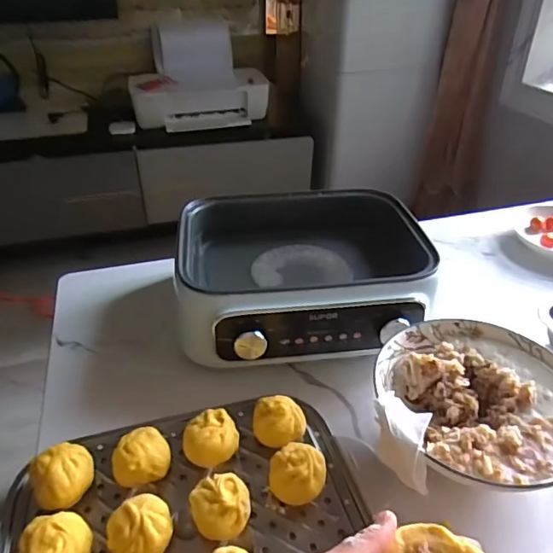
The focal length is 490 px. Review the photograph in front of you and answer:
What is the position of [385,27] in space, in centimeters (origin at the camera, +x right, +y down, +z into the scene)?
(31.1, -71.1, 140.4)

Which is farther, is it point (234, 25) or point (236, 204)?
point (234, 25)

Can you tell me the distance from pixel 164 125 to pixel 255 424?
1.20 meters

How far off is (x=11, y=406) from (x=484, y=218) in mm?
1099

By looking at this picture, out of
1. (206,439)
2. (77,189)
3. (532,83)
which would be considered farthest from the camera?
(77,189)

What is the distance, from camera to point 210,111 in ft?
5.01

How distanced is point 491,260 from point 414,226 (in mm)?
235

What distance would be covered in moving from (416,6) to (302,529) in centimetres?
142.0

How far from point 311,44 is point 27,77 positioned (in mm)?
917

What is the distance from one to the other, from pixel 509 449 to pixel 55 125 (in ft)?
4.90

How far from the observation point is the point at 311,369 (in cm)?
60.8

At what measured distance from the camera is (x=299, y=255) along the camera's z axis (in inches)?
27.76

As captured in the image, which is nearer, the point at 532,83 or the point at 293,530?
the point at 293,530

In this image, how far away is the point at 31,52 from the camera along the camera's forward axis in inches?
58.38

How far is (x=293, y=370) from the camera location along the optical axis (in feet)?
2.00

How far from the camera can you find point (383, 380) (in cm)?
49.7

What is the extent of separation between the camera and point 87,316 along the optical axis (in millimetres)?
696

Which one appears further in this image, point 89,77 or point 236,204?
point 89,77

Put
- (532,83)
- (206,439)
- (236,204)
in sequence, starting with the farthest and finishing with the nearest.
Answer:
(532,83) → (236,204) → (206,439)

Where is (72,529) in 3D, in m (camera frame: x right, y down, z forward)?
(-0.164, 0.203, 0.395)

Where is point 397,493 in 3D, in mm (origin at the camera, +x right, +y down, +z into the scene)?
(112, 201, 455)

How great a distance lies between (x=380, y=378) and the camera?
19.27 inches

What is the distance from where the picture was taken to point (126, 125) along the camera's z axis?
1520 millimetres
